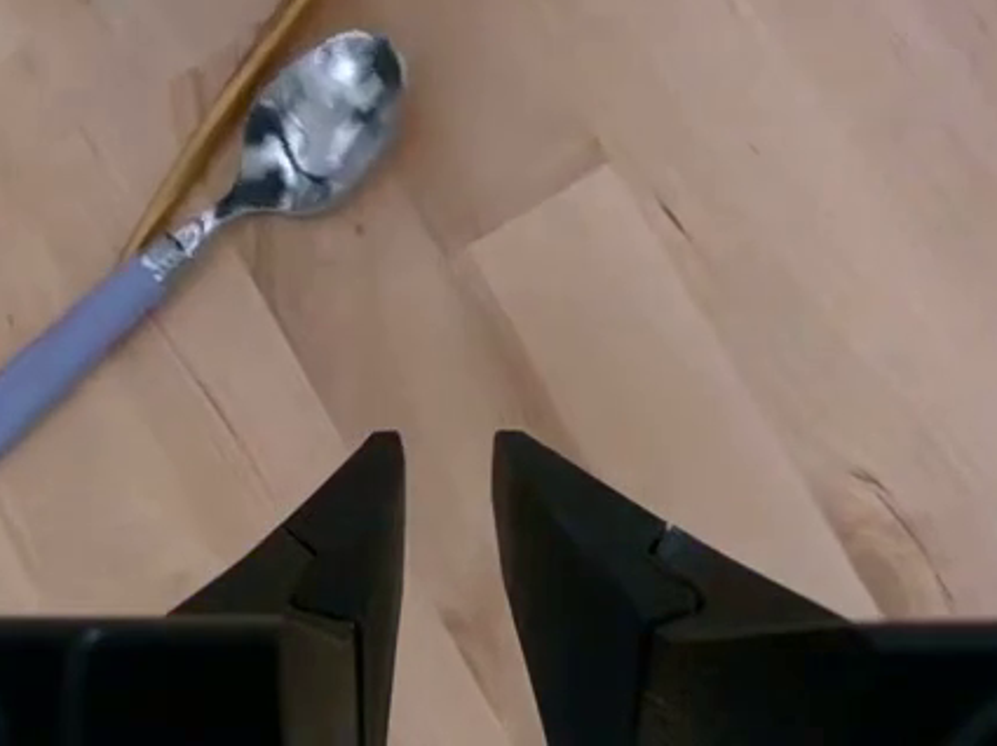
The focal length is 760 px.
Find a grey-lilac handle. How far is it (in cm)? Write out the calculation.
Pixel: (29, 385)
Endpoints: (26, 345), (70, 391)
Size in pixels = √((70 − 26)² + (391 − 345)²) = 64 px
Physical size ≈ 1.7 cm
Distance from the camera = focal length × physical size / size in pixels = 760 × 1.7 / 64 = 20.2 cm
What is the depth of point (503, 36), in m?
0.187
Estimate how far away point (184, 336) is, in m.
0.201
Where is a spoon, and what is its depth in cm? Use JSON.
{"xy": [322, 120], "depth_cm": 18.0}
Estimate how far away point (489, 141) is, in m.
0.188
